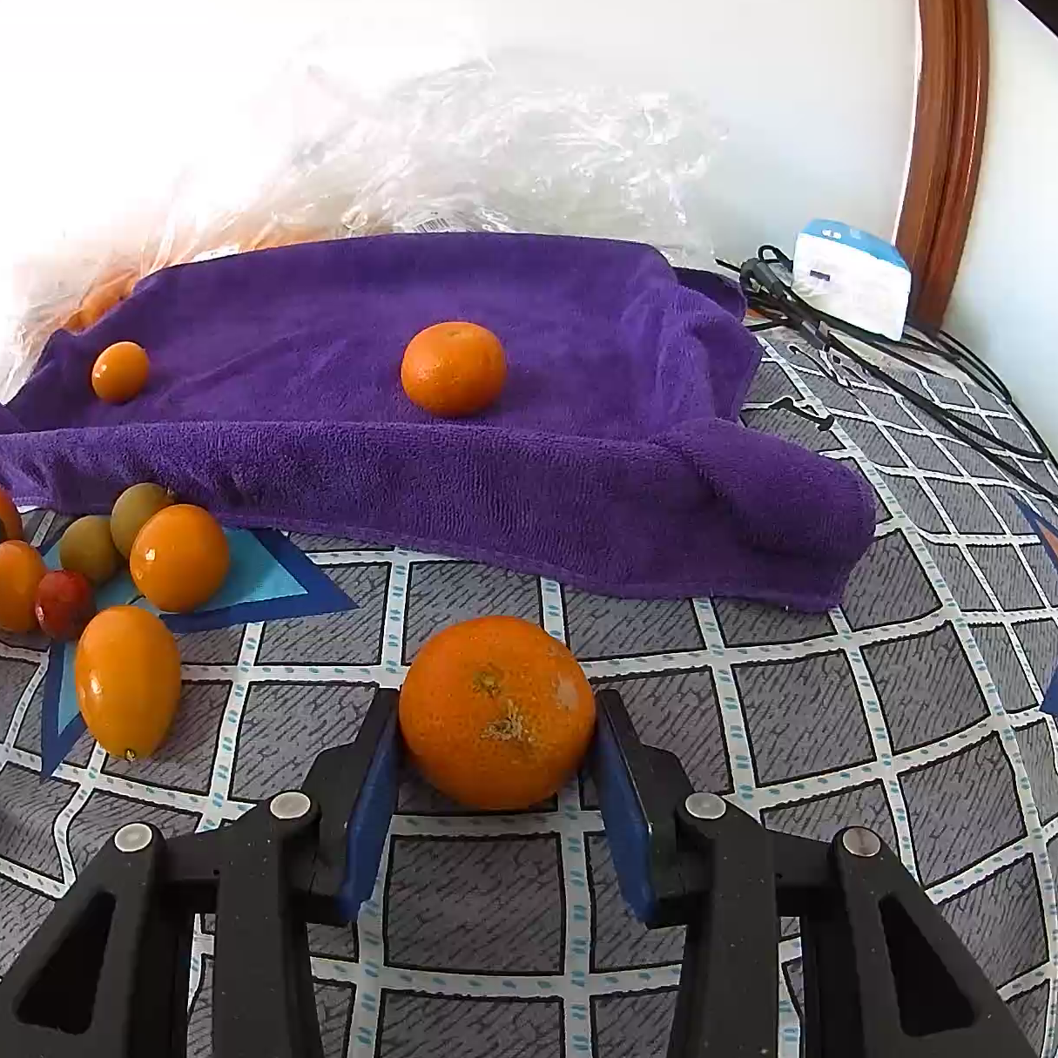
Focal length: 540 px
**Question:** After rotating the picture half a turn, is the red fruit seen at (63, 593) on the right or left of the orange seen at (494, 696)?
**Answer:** right

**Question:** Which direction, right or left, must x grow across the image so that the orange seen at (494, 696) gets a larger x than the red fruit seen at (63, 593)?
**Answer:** right

